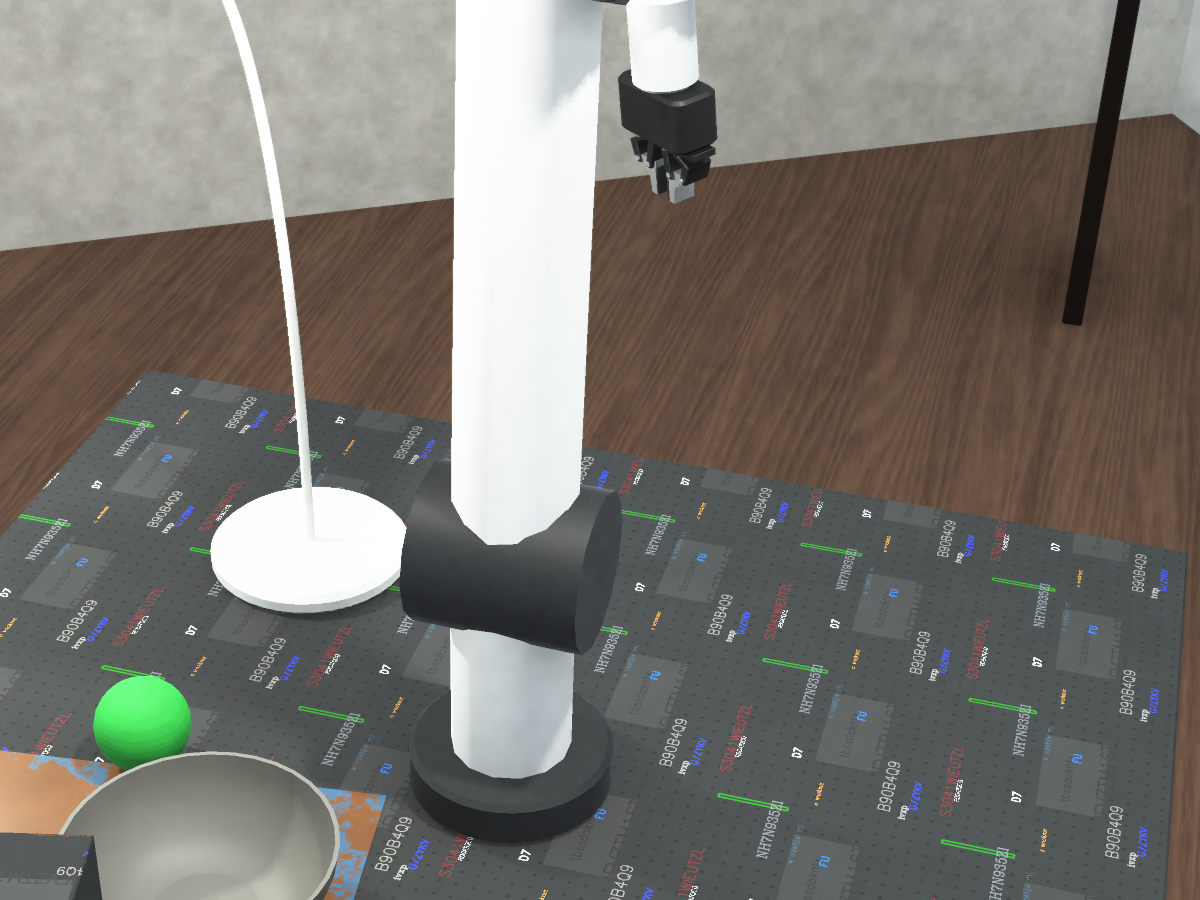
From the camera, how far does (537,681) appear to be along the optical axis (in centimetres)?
139.3

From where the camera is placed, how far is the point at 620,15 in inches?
157.48

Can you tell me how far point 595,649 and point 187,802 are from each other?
348 millimetres

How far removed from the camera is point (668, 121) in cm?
158.6

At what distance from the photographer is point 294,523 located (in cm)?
170.3

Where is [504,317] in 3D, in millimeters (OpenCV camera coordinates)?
(-57, -78, 1248)

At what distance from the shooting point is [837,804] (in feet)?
4.834

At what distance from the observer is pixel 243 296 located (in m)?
3.747

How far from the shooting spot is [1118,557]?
1730 millimetres

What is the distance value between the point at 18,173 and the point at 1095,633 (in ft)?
8.722

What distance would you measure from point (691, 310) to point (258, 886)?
8.079 ft

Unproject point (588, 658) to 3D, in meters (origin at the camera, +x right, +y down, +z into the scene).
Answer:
(-0.009, 0.158, 1.600)

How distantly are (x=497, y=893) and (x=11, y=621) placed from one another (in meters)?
0.472

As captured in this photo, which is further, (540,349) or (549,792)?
(549,792)

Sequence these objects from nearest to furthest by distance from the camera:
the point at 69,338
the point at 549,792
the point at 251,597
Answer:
the point at 549,792 → the point at 251,597 → the point at 69,338

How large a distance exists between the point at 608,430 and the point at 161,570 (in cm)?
178.4

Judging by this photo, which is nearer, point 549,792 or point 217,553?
point 549,792

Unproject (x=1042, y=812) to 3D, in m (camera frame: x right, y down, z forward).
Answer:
(0.309, 0.253, 1.473)

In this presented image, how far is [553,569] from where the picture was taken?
1.321m

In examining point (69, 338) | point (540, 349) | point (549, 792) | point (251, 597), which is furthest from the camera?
point (69, 338)

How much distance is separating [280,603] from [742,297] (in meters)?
2.268

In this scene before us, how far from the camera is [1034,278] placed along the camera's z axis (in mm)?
3896
